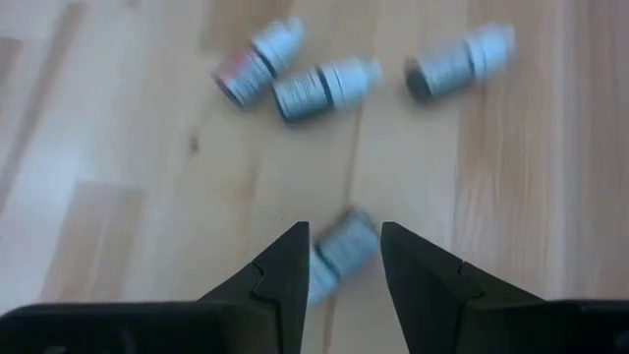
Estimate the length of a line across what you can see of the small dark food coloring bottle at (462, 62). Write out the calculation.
True size ≈ 1.7 cm
Edge pixels: (455, 46), (471, 83)
Size in pixels = √((471 − 455)² + (83 − 46)²) = 40 px
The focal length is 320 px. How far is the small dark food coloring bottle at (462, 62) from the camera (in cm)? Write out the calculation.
Depth = focal length × true size / size in pixels = 320 × 1.7 / 40 = 13.6 cm
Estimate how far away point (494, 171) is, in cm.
13.7
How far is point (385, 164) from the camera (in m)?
0.142
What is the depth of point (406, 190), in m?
0.138
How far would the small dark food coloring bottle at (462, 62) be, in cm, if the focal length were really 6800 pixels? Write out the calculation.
Depth = focal length × true size / size in pixels = 6800 × 1.7 / 40 = 289.0 cm
